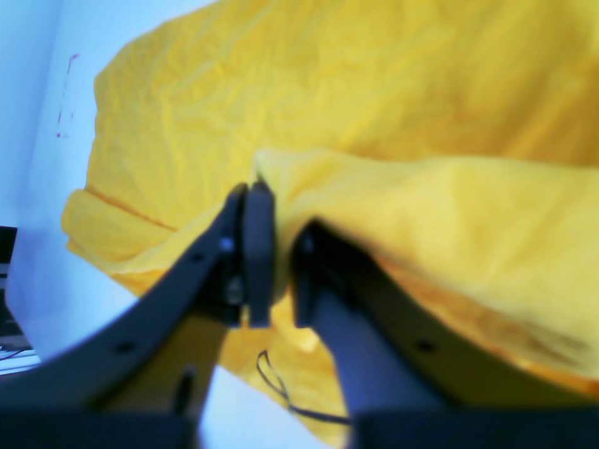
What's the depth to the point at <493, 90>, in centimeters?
16.5 centimeters.
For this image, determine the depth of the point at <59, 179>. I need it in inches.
22.7 inches.
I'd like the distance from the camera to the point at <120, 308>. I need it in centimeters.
37.1 centimeters.
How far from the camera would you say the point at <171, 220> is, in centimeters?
32.3 centimeters.
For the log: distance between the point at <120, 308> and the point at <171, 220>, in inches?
5.3 inches.
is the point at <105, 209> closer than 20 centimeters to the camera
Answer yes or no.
No.
